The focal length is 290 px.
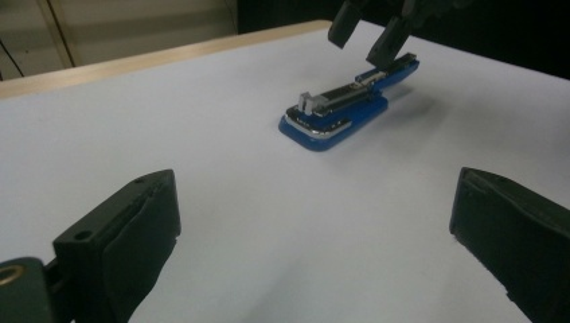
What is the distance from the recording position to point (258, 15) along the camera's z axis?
1540mm

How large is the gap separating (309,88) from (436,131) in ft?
0.492

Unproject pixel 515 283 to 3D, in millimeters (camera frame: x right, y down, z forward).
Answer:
(57, 30, 71)

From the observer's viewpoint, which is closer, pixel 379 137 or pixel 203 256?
pixel 203 256

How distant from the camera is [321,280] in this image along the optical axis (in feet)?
0.544

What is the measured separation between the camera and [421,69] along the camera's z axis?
44.8cm

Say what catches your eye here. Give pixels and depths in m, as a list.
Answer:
- stapler [336,111]: 0.280 m

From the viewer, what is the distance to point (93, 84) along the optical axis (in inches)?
12.12

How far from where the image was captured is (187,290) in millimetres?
154

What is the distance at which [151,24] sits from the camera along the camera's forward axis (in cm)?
142.4

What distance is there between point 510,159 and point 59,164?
1.289 feet

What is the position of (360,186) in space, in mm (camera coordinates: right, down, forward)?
(61, 20, 230)

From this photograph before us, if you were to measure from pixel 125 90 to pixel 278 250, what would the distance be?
0.243 m

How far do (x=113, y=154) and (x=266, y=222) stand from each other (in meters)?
0.136

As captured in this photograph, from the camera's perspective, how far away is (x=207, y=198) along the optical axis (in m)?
0.204

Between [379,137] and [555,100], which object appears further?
[555,100]

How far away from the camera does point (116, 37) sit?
1348 mm

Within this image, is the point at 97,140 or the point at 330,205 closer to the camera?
the point at 330,205
